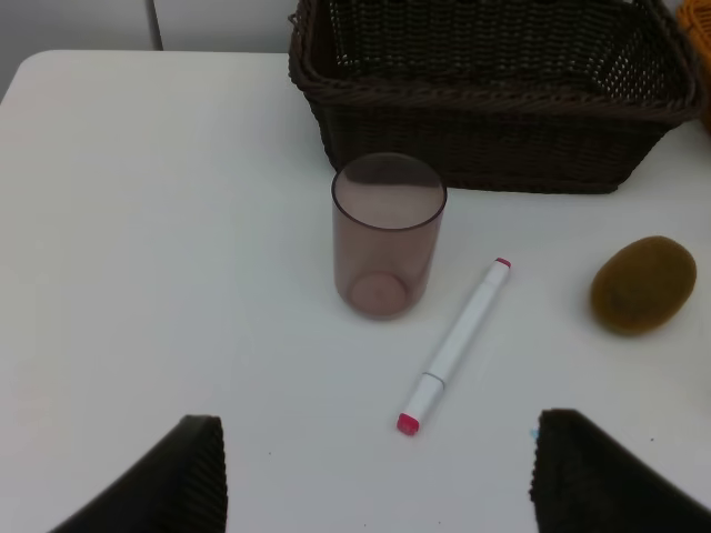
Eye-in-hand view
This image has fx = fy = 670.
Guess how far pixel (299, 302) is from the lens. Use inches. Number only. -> 19.1
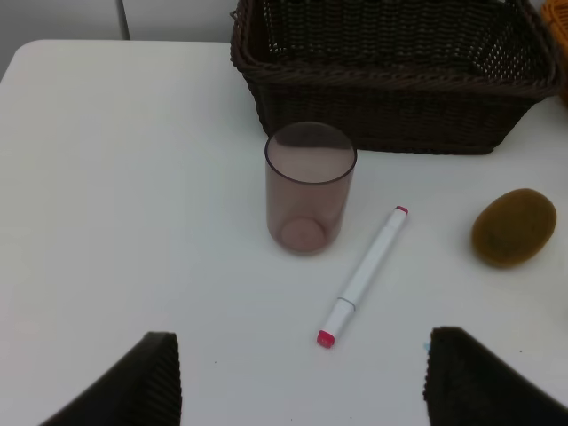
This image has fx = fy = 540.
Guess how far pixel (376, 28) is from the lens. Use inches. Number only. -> 25.5
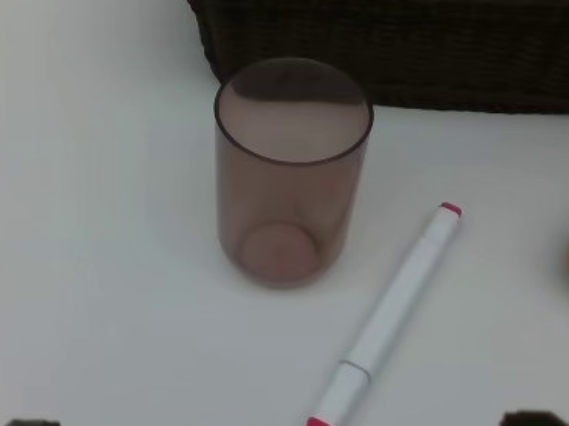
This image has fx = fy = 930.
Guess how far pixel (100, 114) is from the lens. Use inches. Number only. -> 21.7
